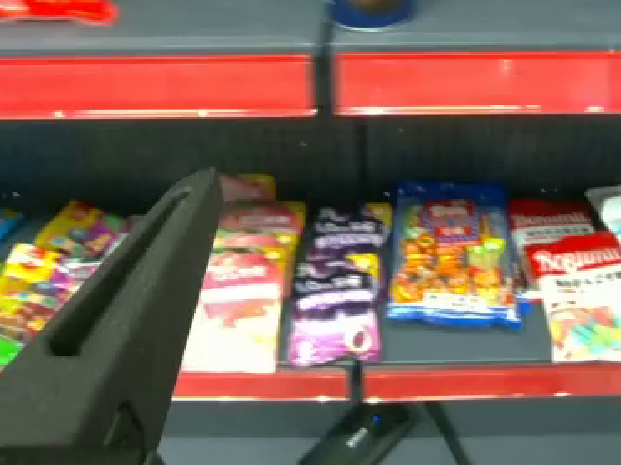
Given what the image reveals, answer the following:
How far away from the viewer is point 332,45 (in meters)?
0.359

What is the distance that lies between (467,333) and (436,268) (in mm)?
90

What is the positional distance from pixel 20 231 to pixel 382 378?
0.574 metres

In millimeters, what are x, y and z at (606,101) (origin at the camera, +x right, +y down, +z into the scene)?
(194, -86, 334)

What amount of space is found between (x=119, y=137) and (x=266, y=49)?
0.508 meters

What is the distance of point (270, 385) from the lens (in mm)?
673

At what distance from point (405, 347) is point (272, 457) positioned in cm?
43.5

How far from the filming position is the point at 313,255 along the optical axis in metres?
0.757

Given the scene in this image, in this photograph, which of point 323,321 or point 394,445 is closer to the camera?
point 323,321

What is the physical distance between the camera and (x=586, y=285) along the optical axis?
0.641 metres

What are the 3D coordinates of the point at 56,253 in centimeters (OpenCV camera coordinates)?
(-34.1, 2.8, 81.6)

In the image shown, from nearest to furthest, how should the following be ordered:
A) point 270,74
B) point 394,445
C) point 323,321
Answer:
point 270,74 < point 323,321 < point 394,445

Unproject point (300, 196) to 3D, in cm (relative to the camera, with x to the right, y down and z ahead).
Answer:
(-1.2, -5.5, 85.6)

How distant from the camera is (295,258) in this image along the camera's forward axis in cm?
76.1

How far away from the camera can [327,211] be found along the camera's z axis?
806 mm

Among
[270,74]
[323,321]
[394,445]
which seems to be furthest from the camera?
[394,445]

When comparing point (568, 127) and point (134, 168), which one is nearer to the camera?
point (568, 127)

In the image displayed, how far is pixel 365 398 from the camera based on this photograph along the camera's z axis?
2.162ft

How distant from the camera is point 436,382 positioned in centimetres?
64.1

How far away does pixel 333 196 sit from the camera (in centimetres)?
84.2

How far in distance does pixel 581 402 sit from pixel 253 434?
23.33 inches

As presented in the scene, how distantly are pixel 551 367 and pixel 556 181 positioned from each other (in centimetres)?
30.0
